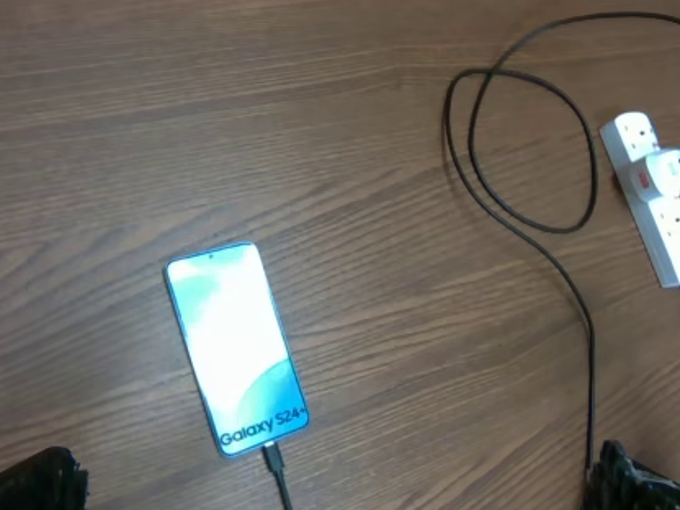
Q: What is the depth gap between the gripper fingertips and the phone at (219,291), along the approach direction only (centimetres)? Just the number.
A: 30.6
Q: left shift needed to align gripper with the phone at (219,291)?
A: yes
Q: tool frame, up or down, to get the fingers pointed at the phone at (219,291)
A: down
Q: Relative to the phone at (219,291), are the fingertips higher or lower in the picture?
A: lower
